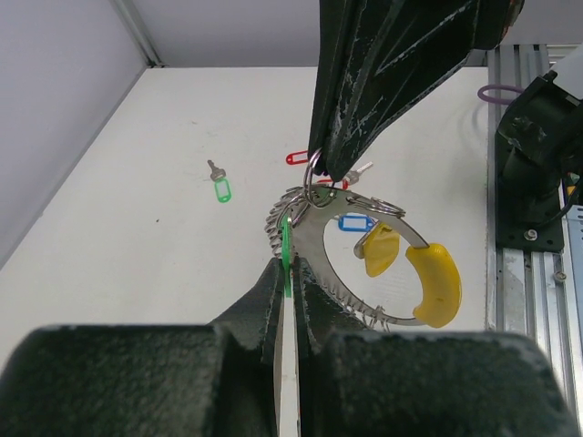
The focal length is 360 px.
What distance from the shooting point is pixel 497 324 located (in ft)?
1.266

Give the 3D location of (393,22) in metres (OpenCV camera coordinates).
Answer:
(0.030, -0.060, 0.106)

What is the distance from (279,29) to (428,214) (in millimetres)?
479

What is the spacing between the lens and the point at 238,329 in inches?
2.95

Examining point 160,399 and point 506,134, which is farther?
point 506,134

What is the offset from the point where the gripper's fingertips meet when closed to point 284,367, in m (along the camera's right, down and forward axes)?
(-0.002, 0.020, -0.057)

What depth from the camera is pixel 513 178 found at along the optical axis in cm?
43.4

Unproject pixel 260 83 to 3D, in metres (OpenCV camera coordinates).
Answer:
(-0.062, -0.269, 0.690)

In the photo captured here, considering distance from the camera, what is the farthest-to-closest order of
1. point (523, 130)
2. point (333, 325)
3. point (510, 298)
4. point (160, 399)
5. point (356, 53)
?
point (510, 298) > point (523, 130) > point (356, 53) > point (333, 325) > point (160, 399)

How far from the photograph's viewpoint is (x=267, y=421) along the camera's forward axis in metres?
0.067

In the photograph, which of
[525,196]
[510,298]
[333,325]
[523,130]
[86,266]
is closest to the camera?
[333,325]

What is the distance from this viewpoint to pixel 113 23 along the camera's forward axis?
2.416 ft

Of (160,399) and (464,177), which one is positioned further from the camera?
(464,177)

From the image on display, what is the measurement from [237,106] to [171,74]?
0.710 ft

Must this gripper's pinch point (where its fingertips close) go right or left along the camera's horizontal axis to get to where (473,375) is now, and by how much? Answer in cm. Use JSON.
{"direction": "right", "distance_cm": 1.6}

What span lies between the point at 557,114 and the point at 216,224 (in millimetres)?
428

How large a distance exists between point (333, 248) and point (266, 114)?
300 millimetres

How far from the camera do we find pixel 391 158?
531mm

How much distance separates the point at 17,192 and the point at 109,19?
0.399 m

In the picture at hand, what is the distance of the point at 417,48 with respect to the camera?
13.2cm

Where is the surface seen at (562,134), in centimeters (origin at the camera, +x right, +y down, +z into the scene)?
(26.1, -8.5, 34.0)

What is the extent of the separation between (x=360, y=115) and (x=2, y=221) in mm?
681

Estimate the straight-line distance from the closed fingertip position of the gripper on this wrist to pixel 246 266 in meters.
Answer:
0.342

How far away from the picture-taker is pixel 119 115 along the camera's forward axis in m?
0.726

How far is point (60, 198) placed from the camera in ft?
2.059

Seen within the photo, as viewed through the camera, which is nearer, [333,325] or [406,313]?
[333,325]

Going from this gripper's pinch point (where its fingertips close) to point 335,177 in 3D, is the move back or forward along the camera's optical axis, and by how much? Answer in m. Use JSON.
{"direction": "back", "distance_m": 0.019}
